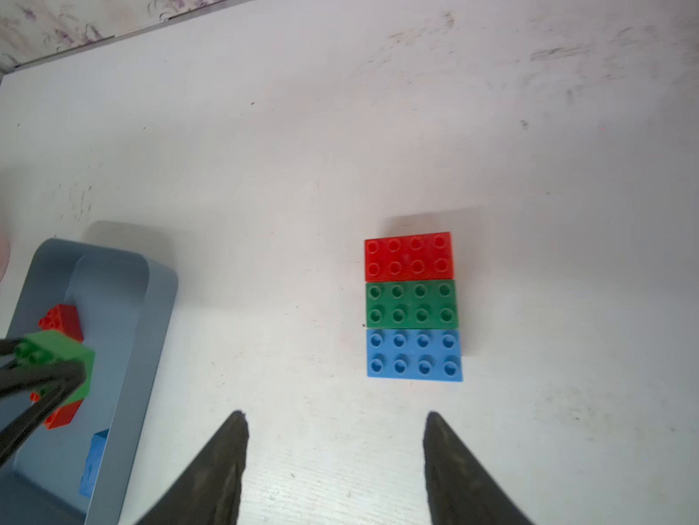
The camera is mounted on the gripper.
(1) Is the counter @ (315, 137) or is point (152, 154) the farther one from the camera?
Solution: Point (152, 154).
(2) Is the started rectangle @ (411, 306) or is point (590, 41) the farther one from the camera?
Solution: Point (590, 41).
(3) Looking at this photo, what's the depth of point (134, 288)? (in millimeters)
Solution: About 321 mm.
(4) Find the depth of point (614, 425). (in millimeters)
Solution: About 209 mm.
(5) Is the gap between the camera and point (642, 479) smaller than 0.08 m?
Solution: Nope.
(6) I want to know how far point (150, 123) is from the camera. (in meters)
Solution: About 0.371 m.
